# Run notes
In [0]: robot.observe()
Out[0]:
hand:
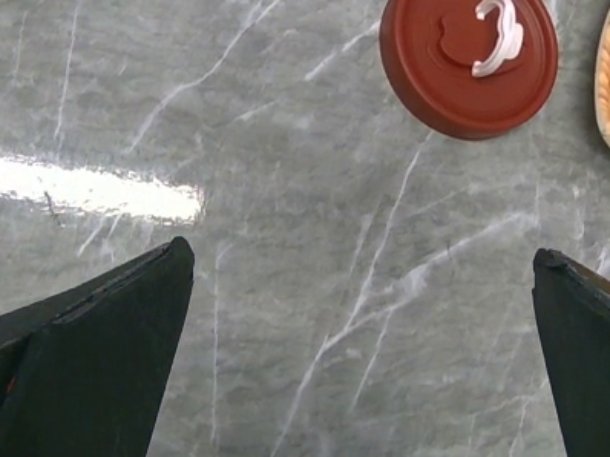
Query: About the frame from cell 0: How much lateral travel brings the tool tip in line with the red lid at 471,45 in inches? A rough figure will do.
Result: right by 2
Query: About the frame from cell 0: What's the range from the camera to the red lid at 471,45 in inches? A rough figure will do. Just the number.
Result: 14
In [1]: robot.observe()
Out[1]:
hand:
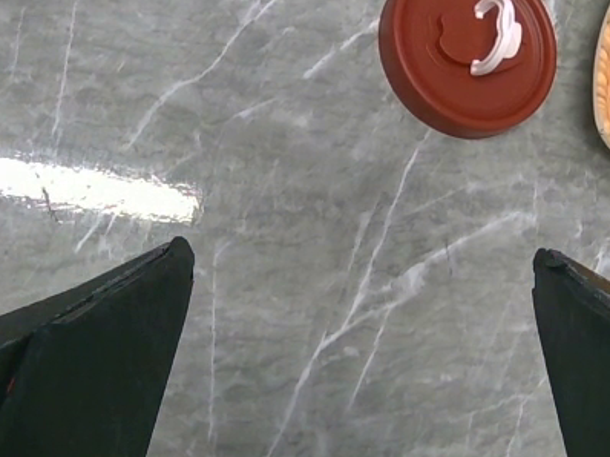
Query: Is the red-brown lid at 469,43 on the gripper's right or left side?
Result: right
